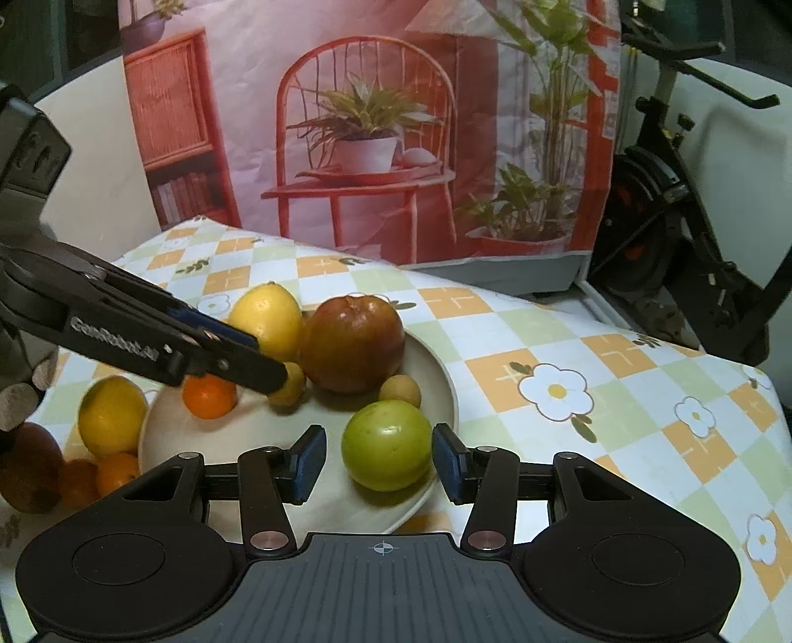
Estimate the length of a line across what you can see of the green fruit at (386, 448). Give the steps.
Real size ≈ 4.7 cm
Opposite edges: (386, 400), (386, 492)
Size in pixels = 492 - 400 = 92 px
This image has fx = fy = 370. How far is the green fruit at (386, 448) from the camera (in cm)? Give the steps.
Depth = focal length · real size / size in pixels = 370 · 4.7 / 92 = 18.9 cm
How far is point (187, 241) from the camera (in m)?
0.508
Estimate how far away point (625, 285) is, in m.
0.996
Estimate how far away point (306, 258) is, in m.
0.425
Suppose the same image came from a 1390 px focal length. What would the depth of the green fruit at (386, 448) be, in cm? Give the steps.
Depth = focal length · real size / size in pixels = 1390 · 4.7 / 92 = 71.0 cm
